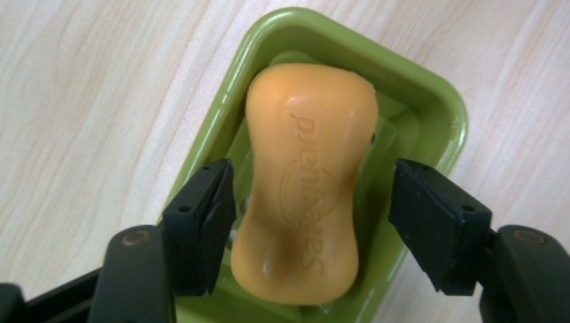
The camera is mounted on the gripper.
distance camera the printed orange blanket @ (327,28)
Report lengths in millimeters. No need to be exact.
Not visible.
